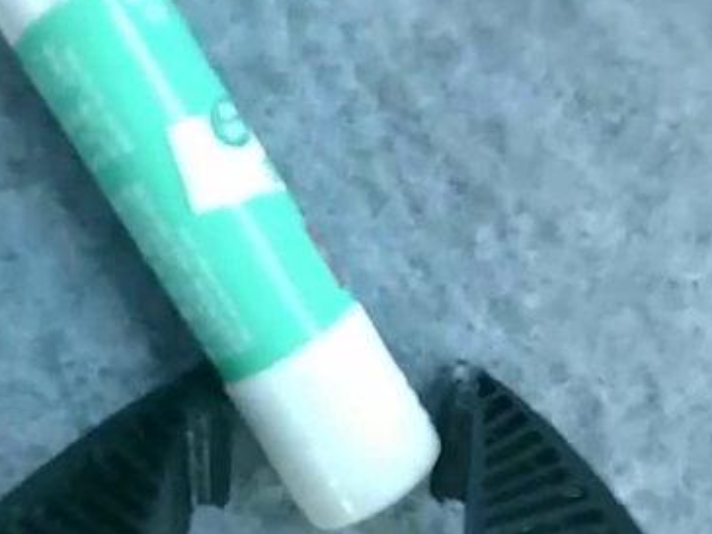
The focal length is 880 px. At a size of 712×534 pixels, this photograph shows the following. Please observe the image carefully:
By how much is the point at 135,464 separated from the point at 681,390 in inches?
2.96

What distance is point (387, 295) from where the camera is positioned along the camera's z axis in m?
0.120

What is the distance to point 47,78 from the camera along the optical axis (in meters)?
0.096

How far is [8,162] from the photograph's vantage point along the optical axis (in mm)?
111

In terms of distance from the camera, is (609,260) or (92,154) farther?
(609,260)

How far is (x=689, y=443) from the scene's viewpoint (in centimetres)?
12.8

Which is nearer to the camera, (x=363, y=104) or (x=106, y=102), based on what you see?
(x=106, y=102)

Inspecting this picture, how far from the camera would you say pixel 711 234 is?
0.125m

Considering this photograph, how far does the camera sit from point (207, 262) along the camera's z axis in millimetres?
99

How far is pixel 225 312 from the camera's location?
3.95 inches

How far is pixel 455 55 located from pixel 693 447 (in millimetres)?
64

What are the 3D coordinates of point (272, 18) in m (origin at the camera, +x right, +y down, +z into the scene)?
(-0.011, -0.033, 0.114)

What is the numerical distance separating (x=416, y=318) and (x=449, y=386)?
0.034 ft

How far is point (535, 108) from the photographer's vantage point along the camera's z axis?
11.9 centimetres

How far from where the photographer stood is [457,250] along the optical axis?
12.0 centimetres

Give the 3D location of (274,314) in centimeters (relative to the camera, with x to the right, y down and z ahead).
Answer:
(-0.9, 0.5, 10.0)

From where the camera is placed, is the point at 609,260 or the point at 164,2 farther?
the point at 609,260

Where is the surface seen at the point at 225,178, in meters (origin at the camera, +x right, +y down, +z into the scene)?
(-0.015, -0.010, 0.098)

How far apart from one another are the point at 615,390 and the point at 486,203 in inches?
1.25

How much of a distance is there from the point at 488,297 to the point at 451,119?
2.5 centimetres

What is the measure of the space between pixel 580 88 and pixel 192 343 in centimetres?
6.2
